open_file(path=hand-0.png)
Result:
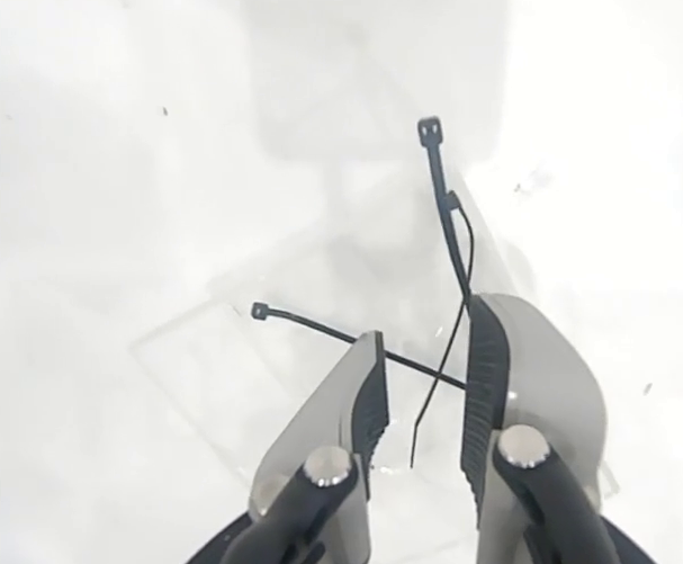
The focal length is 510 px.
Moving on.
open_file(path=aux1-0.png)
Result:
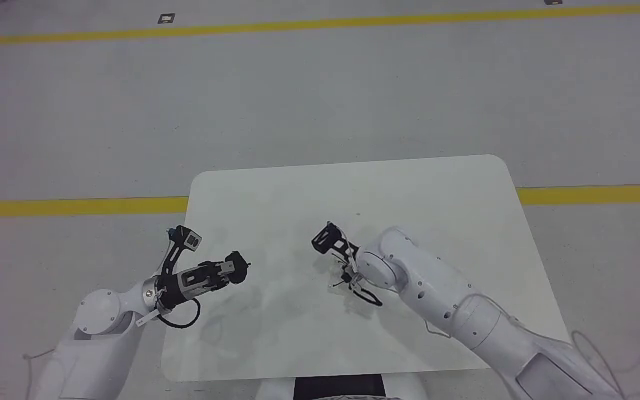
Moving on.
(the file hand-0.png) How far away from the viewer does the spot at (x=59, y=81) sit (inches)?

6.3 inches

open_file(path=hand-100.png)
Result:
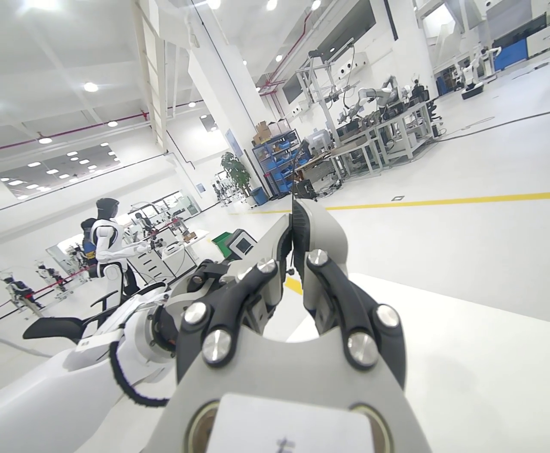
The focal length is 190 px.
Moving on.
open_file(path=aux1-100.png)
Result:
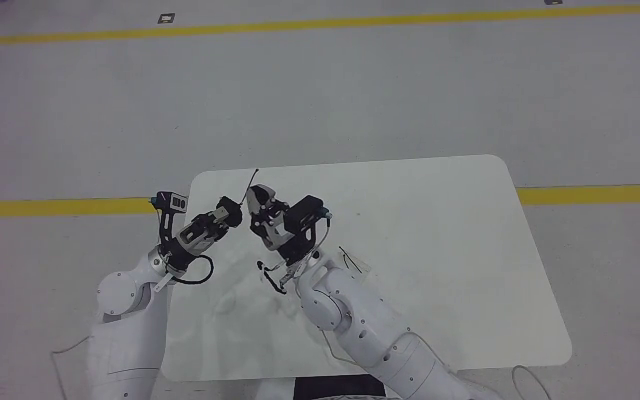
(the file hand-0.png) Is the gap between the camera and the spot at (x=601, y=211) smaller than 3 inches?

nope

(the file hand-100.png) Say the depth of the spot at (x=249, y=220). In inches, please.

179.5 inches

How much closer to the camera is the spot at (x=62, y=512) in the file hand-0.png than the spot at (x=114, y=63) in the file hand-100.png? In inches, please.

175.9 inches

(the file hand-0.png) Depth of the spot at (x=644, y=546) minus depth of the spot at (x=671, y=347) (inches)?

0.9 inches

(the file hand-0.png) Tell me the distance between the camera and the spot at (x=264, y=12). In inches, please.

5.5 inches

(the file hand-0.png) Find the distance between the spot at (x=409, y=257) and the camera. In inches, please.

5.9 inches

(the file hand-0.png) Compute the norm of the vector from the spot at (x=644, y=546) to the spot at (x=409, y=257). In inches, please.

5.5 inches

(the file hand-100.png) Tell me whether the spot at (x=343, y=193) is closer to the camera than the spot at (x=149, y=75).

yep

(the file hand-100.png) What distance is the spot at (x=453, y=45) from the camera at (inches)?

196.1 inches

